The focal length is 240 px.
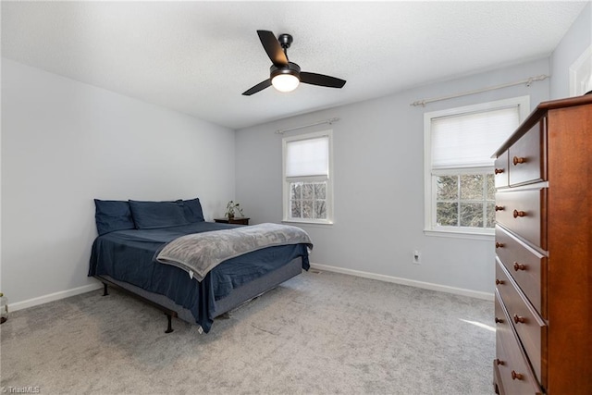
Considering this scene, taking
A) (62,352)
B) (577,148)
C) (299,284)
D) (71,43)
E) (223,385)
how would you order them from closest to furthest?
(577,148) < (223,385) < (62,352) < (71,43) < (299,284)

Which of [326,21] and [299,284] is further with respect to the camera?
[299,284]

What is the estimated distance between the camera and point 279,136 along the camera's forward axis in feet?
14.3

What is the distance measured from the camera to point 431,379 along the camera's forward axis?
1568 mm

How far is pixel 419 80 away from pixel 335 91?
1.01 m

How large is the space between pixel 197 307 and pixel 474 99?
11.6 ft

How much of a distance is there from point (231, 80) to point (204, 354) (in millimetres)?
2810

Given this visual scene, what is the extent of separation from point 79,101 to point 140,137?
0.75 m

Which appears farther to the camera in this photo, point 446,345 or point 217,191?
point 217,191

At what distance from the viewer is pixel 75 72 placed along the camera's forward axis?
108 inches

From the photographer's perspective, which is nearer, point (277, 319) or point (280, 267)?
point (277, 319)

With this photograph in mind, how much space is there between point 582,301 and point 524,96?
273cm

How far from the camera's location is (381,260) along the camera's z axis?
3.38 m

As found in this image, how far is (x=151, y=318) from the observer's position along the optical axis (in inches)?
91.4

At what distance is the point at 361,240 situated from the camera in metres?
3.55

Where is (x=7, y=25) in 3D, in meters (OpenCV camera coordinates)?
(-2.38, -1.42, 2.00)

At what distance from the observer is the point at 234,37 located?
7.00ft

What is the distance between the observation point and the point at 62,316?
236cm

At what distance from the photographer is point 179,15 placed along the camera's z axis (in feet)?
6.15

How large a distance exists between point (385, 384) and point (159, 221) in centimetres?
317

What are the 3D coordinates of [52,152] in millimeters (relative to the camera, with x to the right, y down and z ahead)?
(-2766, -514, 2754)

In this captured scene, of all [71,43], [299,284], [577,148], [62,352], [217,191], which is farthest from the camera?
[217,191]

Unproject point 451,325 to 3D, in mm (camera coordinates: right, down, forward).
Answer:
(1416, 1160, 2205)
